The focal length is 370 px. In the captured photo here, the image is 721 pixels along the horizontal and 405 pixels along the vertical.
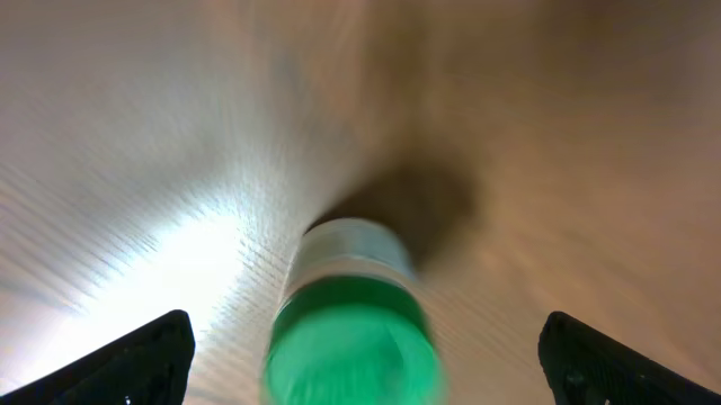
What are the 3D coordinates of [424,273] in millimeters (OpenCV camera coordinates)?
(35, 41, 212)

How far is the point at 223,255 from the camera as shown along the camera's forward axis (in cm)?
20.2

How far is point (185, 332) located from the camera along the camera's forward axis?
0.10 meters

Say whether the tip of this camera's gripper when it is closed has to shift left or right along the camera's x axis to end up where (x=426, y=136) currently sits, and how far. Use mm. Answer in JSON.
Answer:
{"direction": "right", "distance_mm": 32}

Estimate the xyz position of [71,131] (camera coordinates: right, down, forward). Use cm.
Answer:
(-14.0, -3.4, 17.3)

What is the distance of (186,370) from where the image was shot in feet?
0.31

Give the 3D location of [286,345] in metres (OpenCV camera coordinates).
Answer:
(-0.025, 0.047, 0.119)

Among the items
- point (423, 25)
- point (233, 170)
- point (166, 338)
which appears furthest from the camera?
point (233, 170)

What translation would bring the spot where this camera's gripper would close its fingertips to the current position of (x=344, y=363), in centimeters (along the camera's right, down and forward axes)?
(-0.5, 2.1, 2.8)

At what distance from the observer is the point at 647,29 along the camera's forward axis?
0.553ft

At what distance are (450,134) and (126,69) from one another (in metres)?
0.15

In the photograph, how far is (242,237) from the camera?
0.20 m

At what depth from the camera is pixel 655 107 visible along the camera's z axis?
182 millimetres

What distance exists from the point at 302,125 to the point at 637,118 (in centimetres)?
16.9

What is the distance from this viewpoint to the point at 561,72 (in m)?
0.17

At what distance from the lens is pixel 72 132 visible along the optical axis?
6.84 inches

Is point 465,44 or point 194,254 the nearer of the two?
point 465,44

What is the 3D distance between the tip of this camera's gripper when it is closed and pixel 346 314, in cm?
2.5

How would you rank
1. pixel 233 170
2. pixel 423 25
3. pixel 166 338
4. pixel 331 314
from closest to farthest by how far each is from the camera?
pixel 166 338
pixel 331 314
pixel 423 25
pixel 233 170

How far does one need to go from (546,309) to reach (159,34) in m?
0.26

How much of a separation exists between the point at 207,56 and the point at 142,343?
0.13 metres

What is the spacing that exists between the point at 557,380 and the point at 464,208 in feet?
0.39

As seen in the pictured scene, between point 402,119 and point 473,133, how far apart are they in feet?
0.12

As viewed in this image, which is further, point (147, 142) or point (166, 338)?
point (147, 142)

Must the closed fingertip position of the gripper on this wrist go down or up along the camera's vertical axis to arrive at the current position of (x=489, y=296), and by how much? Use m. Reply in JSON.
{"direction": "down", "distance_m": 0.023}

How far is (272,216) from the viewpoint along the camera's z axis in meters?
0.20

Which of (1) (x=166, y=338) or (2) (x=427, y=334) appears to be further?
(2) (x=427, y=334)
